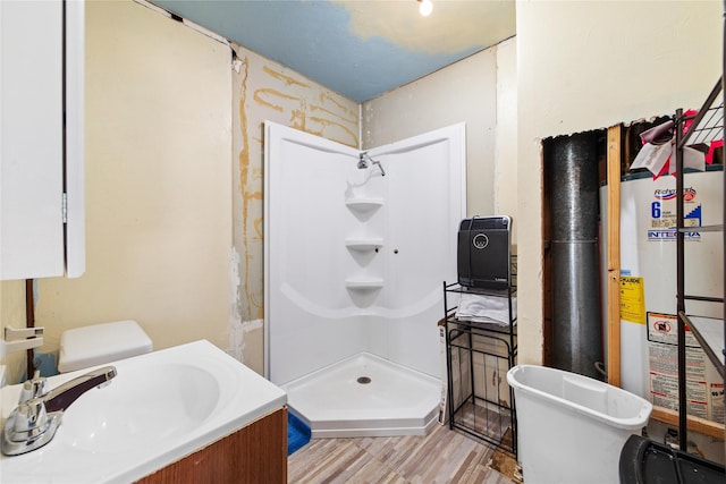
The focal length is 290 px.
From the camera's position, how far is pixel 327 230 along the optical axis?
7.32 feet

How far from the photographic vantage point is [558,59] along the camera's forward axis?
1155 mm

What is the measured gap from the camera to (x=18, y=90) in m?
0.39

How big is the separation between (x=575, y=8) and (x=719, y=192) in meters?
0.81

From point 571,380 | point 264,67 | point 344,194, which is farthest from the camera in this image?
point 344,194

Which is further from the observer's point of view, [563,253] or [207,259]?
[207,259]

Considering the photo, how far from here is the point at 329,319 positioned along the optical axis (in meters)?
2.24

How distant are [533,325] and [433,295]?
0.85 meters

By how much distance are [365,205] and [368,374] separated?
130cm

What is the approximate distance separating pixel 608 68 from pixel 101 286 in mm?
2213

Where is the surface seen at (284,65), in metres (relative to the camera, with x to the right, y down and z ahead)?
(-0.53, -1.20, 1.99)

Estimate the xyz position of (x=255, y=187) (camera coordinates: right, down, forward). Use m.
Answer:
(-0.68, -0.35, 1.87)

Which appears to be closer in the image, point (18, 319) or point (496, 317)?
point (18, 319)

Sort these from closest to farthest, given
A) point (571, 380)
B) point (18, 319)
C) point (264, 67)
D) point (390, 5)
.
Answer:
point (18, 319), point (571, 380), point (390, 5), point (264, 67)

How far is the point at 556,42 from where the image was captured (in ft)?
3.81

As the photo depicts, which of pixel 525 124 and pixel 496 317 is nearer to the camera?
pixel 525 124

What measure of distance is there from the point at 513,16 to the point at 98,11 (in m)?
1.98

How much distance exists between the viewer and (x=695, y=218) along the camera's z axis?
0.91m

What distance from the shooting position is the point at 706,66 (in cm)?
89

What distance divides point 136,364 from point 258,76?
173cm

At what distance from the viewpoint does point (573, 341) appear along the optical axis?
3.83 ft

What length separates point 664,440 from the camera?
99cm

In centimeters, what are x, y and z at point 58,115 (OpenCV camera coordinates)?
(-43, -18, 41)
